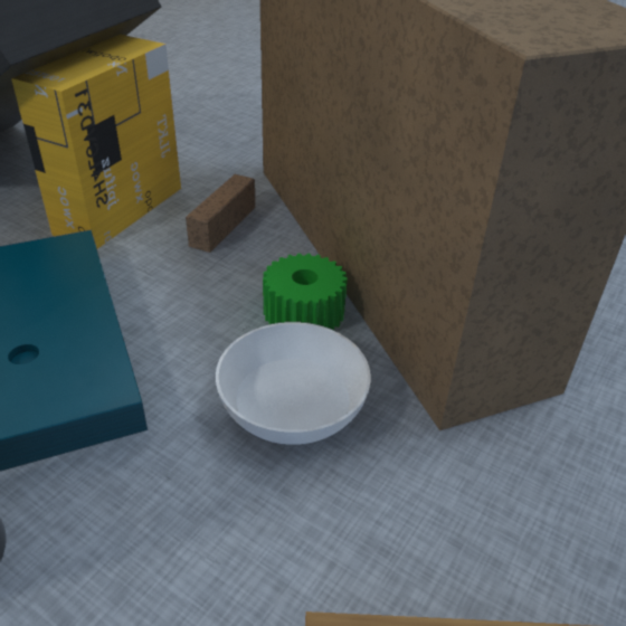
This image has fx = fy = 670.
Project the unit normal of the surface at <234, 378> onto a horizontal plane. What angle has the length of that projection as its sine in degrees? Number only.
57
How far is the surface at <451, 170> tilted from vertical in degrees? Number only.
0
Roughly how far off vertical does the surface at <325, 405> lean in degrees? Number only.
90
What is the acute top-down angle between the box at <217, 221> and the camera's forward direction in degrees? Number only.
22
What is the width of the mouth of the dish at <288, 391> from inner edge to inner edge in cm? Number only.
7
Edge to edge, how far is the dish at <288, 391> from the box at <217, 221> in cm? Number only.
10
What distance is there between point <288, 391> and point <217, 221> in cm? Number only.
13
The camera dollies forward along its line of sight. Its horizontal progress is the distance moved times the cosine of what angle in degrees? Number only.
40
